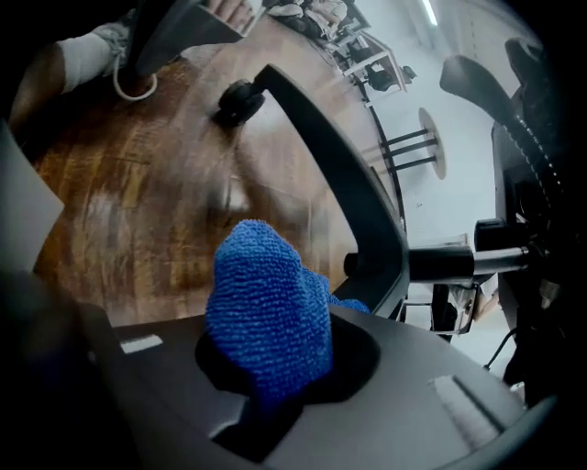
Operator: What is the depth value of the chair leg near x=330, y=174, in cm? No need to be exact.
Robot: approx. 15 cm
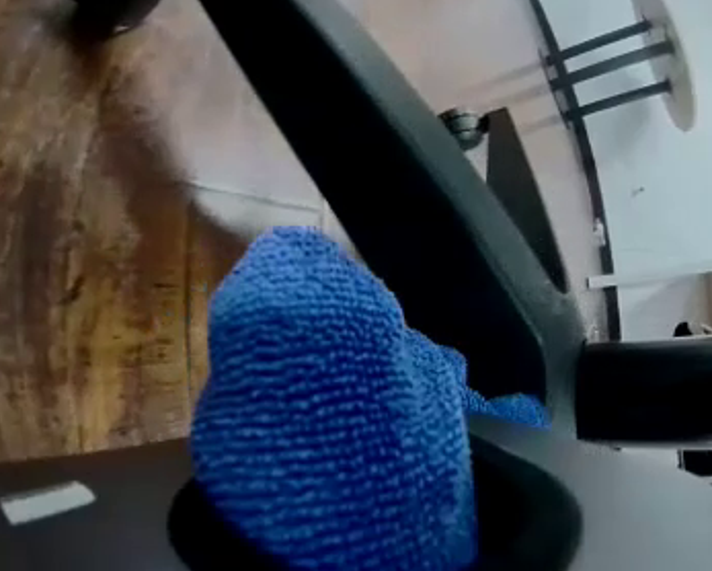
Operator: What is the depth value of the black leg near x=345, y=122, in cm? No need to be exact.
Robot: approx. 10 cm
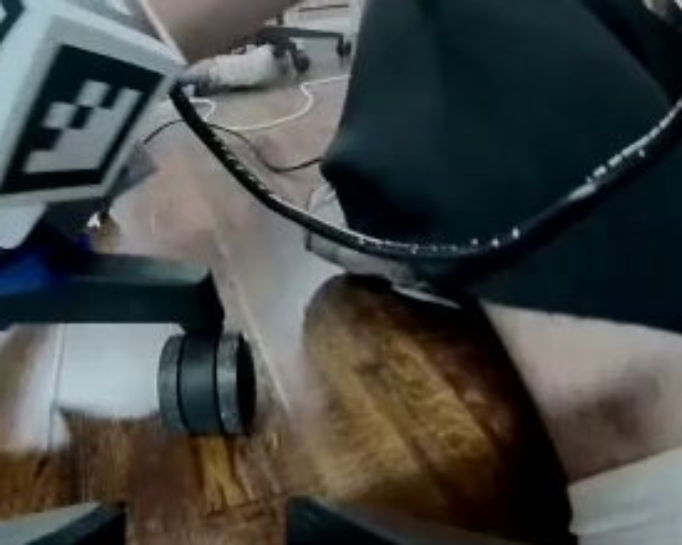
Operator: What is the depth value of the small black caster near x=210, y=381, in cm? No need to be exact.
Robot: approx. 17 cm
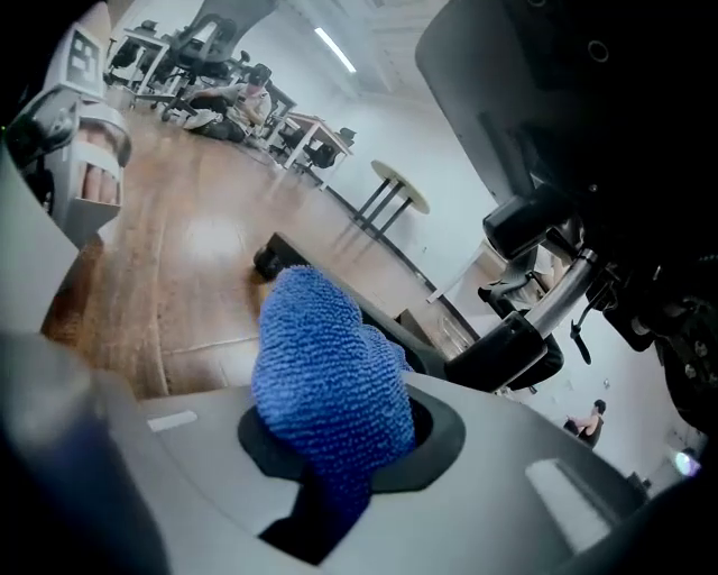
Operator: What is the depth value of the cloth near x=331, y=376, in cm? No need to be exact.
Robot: approx. 6 cm
